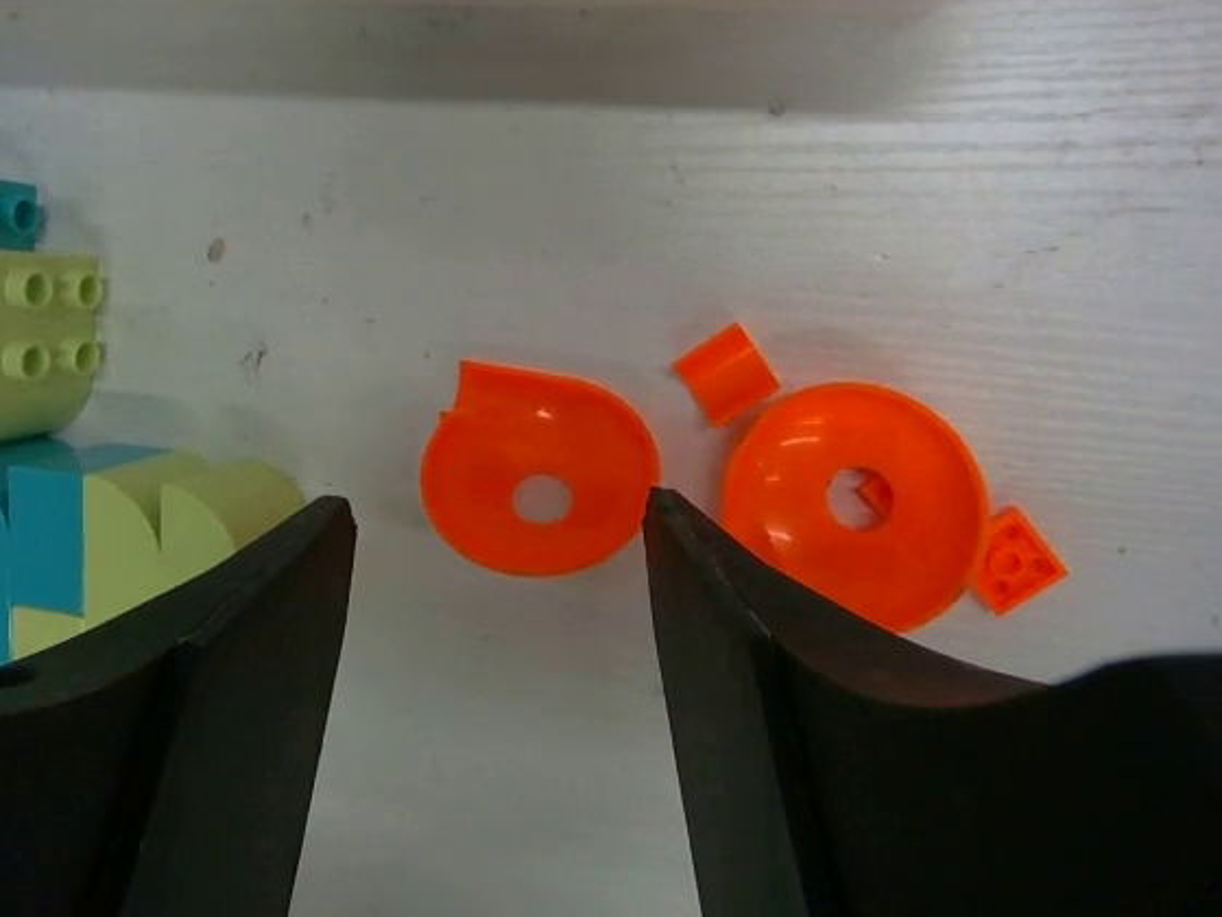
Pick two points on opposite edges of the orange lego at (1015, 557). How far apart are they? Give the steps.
Actual size ≈ 1.6 cm
Edges: (974, 591), (1040, 538)
Apparent size = √((1040 - 974)² + (591 - 538)²) = 85 px
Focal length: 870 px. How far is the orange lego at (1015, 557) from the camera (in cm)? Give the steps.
Depth = focal length · actual size / apparent size = 870 · 1.6 / 85 = 16.4 cm
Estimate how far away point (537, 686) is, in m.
0.198
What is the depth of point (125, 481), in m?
0.186
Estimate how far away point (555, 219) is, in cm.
18.5
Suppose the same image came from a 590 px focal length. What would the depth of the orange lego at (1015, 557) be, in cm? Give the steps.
Depth = focal length · actual size / apparent size = 590 · 1.6 / 85 = 11.1 cm
